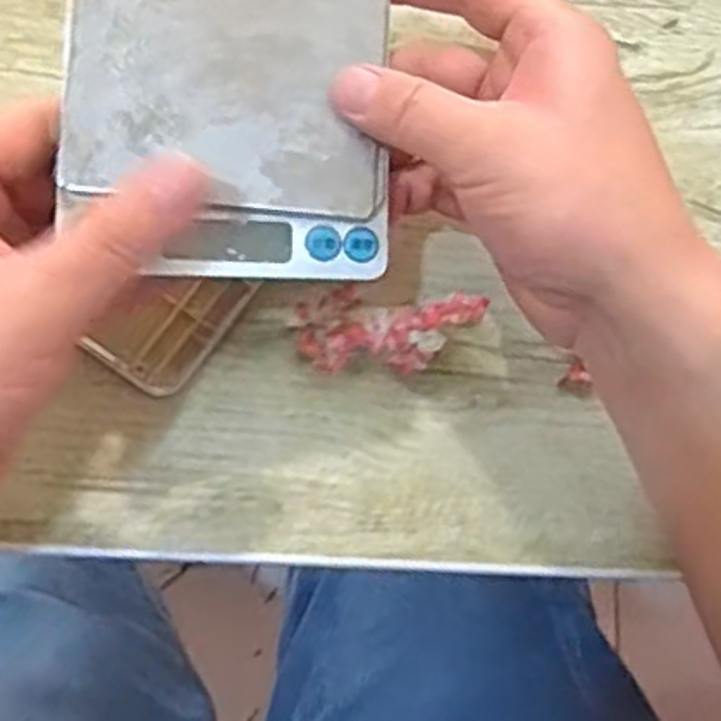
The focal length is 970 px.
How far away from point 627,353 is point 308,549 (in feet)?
0.441

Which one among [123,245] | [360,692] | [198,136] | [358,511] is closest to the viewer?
[123,245]

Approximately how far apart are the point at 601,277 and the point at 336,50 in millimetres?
120

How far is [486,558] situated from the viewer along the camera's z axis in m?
0.351

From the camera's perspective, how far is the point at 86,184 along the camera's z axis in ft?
1.006

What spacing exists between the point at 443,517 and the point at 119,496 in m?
0.114

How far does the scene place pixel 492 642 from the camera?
18.66 inches

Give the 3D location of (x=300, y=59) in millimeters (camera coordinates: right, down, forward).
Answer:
(-20, -100, 318)

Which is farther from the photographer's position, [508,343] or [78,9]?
[508,343]

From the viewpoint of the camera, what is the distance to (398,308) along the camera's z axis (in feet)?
1.227

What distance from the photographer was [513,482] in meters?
0.357

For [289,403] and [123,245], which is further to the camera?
[289,403]

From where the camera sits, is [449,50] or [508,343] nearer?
[449,50]

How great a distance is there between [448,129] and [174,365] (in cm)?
14.3

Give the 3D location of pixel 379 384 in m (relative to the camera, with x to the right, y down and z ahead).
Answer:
(0.007, 0.009, 0.366)

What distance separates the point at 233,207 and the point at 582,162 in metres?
0.113

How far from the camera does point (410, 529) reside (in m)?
0.353

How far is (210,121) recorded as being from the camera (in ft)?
1.023

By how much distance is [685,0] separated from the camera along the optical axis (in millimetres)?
409

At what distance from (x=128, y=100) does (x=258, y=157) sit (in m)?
0.044

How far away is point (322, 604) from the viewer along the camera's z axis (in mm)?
520

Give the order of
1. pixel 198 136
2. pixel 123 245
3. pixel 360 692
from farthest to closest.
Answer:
pixel 360 692 > pixel 198 136 > pixel 123 245

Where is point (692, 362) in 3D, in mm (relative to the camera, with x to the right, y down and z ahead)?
(95, 1, 271)
